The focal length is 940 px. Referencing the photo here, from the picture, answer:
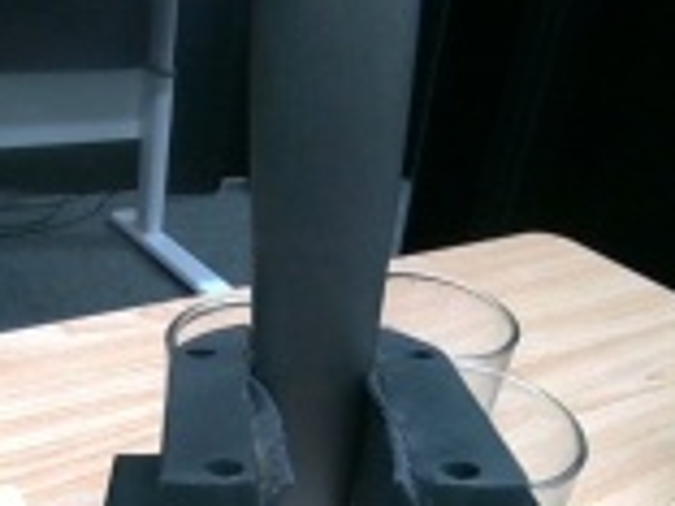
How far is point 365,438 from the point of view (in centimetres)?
10.2

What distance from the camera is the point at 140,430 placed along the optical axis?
0.54 metres

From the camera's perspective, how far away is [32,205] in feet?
7.15

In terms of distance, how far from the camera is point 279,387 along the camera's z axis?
0.344 ft

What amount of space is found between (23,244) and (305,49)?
6.735ft

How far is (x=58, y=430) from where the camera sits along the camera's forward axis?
50.5cm

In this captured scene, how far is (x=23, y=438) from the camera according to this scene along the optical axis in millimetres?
484

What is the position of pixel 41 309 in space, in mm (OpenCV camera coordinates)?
(-567, 106, 1740)

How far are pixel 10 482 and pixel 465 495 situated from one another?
41.4 cm

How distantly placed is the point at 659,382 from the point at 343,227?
1.954 ft

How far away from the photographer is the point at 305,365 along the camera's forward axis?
0.335 ft

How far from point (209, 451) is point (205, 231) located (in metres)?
2.23

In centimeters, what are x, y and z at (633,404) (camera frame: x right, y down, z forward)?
(18.2, 9.6, 60.7)

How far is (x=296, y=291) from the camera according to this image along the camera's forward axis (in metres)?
0.10

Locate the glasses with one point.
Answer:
[460,326]
